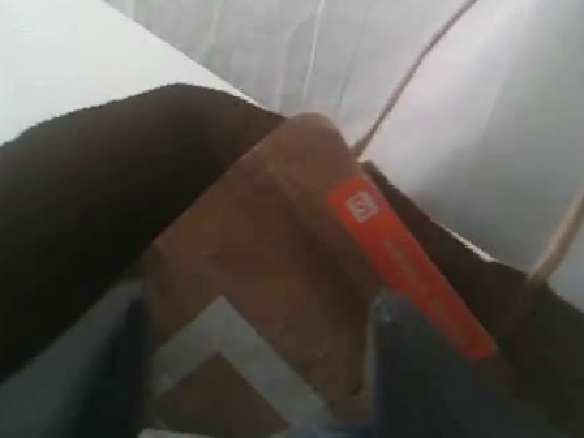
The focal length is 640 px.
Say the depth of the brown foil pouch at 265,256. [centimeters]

Estimated at 20.0 cm.

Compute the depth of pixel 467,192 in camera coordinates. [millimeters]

646 mm, roughly.

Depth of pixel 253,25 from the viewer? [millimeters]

727 mm or so.

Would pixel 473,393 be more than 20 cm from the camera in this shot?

No

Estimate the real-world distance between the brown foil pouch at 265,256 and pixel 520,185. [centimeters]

About 46.1 cm apart.

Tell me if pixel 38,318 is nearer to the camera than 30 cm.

Yes

